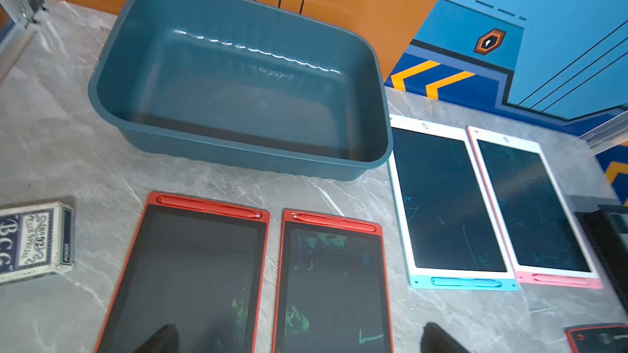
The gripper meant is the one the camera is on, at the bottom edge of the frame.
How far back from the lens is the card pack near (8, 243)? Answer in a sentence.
The card pack near (8, 243) lies at roughly 227mm from the camera.
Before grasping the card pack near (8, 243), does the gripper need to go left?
yep
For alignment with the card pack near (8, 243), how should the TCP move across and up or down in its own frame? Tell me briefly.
The gripper should go 265mm left and 50mm down.
